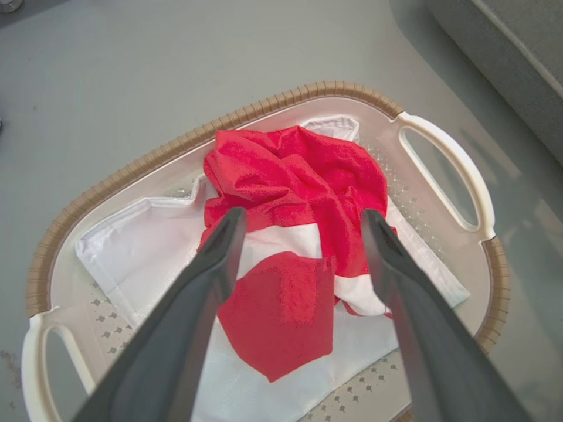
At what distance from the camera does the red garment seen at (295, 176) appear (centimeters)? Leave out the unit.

21.1

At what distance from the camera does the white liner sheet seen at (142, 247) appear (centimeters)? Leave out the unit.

24.4

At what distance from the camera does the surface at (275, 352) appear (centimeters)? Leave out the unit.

19.0

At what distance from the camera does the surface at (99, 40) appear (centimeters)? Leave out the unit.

40.0

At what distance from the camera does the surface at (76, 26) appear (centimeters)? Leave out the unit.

40.4

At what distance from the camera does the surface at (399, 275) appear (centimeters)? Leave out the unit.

7.8

